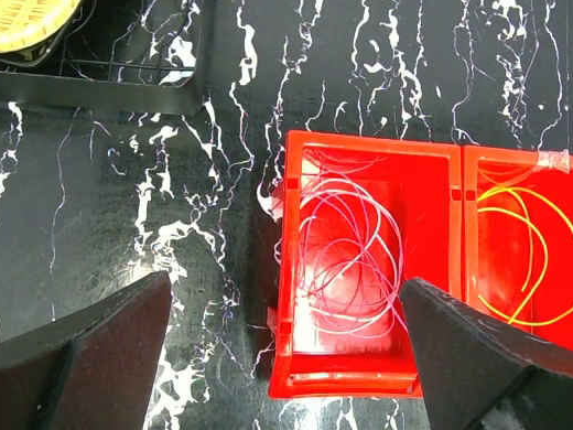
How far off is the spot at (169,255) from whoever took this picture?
about 13.0 inches
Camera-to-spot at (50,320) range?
about 12.3 inches
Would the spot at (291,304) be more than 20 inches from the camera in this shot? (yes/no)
no
